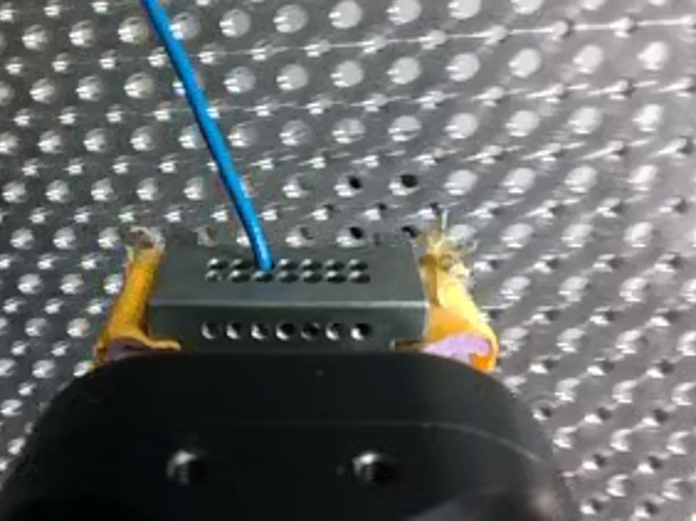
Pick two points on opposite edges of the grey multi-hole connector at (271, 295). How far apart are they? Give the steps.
Actual size ≈ 4.5 cm
Edge pixels: (151, 295), (423, 295)
Size in the image = 423 - 151 = 272 px
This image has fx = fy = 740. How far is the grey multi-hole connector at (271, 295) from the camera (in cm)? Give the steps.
Distance from the camera = focal length × actual size / size in the image = 740 × 4.5 / 272 = 12.2 cm
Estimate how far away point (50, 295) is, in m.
0.32
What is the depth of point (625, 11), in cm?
23.5
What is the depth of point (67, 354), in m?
0.32
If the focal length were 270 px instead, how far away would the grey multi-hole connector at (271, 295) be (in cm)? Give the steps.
Distance from the camera = focal length × actual size / size in the image = 270 × 4.5 / 272 = 4.5 cm
